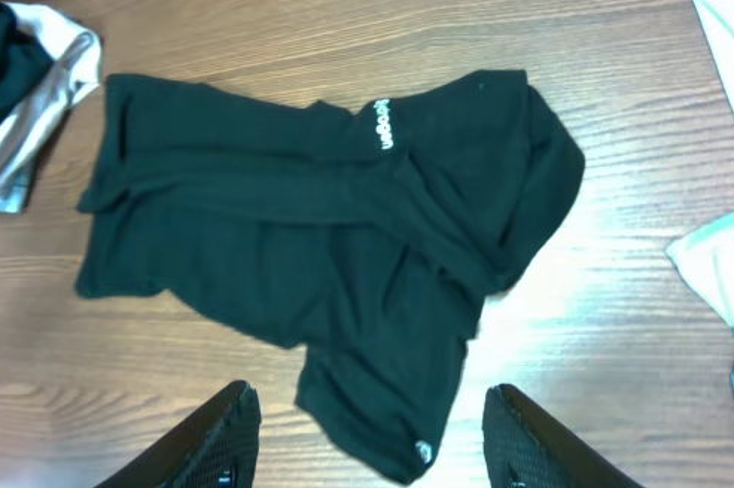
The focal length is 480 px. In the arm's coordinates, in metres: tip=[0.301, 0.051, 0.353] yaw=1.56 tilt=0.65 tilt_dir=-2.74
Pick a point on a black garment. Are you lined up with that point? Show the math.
Black garment: at (335, 240)
Going straight down, the gripper lands at: (487, 330)
Offset right in the image ≈ -0.146 m
Offset up in the image ≈ 0.086 m
Image right, in the arm's axes = (cos(yaw), sin(yaw)) = (cos(1.56), sin(1.56)) = (0.011, 1.000)
Image up, in the arm's axes = (-sin(yaw), cos(yaw)) = (-1.000, 0.011)
Move = offset right × image right + offset up × image up = -0.146 × (0.011, 1.000) + 0.086 × (-1.000, 0.011) = (-0.088, -0.145) m
New position = tip + move = (0.301, 0.051) + (-0.088, -0.145) = (0.213, -0.094) m
Distance to move = √((-0.088)² + (-0.145)²) = 0.170 m
Lined up (within 0.02 m)? 0.170 ≥ 0.02, so no
